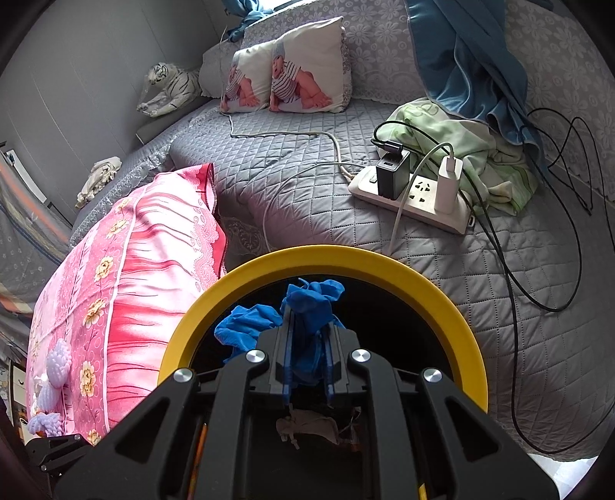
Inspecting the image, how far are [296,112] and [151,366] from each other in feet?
2.801

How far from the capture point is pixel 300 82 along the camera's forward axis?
2.224 ft

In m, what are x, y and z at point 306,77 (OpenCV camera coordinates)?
(-0.001, -0.590, 0.655)

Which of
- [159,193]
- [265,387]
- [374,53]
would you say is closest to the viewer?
[265,387]

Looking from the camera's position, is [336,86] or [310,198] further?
[336,86]

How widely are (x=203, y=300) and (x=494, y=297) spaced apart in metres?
0.324

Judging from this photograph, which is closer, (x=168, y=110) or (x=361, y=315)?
(x=361, y=315)

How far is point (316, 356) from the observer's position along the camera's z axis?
0.332ft

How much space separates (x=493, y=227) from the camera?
0.272 meters

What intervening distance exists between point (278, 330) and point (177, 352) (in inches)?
6.09

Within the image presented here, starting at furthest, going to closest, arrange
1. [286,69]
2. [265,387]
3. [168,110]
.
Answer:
[168,110] > [286,69] > [265,387]

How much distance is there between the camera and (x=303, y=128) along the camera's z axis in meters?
0.638

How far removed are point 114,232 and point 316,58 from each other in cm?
77.3

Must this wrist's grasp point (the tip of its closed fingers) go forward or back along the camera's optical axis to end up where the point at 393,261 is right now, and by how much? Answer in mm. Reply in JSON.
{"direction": "forward", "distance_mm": 48}

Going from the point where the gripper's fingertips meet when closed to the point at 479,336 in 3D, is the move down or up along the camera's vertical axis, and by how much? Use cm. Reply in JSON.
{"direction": "down", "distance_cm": 6.1}

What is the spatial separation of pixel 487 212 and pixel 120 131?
2.524 meters

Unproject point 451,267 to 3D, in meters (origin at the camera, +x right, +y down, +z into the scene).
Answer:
(0.182, 0.021, 0.257)

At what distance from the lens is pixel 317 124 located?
25.09 inches

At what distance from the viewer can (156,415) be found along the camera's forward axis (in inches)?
1.86

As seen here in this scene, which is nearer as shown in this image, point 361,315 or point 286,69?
point 361,315

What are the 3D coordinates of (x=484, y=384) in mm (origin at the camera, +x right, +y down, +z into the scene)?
(117, 89, 104)

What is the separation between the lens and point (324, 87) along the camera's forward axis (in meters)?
0.651

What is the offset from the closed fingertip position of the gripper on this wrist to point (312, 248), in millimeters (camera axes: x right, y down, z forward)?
(4, -38, 77)

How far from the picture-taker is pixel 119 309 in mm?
206

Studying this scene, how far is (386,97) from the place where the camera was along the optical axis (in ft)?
2.165

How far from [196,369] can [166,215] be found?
253mm

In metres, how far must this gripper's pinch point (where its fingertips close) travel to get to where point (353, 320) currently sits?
0.108
